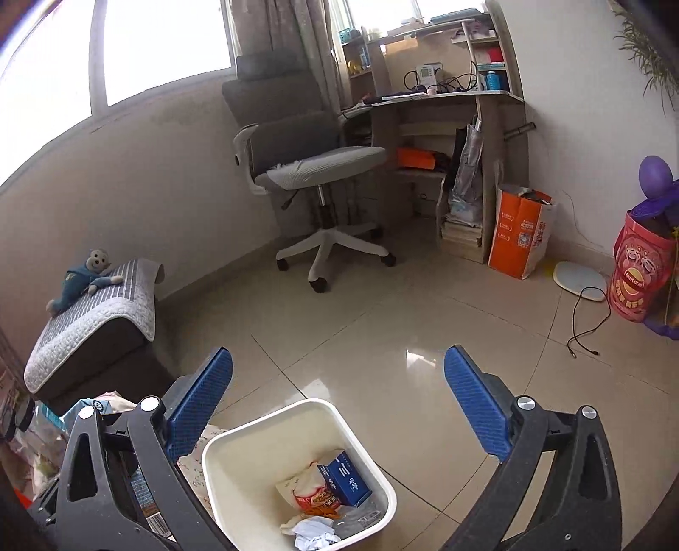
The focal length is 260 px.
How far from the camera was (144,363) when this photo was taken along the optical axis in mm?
564

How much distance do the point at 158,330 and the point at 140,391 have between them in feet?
0.837

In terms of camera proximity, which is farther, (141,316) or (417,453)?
(141,316)

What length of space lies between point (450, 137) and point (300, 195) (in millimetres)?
823

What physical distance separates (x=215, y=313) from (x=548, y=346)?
1266 millimetres

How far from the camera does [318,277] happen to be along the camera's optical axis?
3.408ft

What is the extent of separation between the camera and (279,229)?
55.67 inches

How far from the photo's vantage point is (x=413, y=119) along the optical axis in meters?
1.179

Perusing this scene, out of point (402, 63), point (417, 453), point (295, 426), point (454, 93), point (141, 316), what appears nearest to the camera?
point (295, 426)

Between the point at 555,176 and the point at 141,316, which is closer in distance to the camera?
the point at 141,316

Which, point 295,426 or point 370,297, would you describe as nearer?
point 295,426

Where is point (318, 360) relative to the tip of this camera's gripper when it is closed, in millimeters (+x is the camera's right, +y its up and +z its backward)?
(-64, -212, -623)

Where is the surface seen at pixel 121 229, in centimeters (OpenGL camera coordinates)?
(-99.3, 22.0, -86.9)

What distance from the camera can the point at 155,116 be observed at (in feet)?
2.614

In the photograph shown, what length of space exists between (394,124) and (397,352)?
115.0 cm

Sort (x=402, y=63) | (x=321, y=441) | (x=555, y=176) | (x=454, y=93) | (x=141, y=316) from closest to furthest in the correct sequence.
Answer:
(x=321, y=441), (x=141, y=316), (x=454, y=93), (x=555, y=176), (x=402, y=63)

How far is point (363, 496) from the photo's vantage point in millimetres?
346

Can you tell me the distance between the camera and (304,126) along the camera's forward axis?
104.4cm

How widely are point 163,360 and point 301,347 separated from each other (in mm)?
451

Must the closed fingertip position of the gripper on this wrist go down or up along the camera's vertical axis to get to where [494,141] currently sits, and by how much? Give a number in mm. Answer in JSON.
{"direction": "up", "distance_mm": 553}

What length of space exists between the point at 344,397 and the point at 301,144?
3.393 feet

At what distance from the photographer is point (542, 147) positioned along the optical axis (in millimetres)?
733

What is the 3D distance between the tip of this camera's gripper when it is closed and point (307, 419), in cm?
28.5

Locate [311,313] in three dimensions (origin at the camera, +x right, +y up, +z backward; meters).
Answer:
(-0.105, -0.133, -0.947)

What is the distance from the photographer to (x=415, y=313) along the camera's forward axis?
842 mm

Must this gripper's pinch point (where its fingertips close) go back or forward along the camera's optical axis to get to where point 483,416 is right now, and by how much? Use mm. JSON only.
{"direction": "back", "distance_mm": 58}

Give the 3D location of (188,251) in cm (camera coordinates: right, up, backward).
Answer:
(-74.3, 12.7, -112.8)
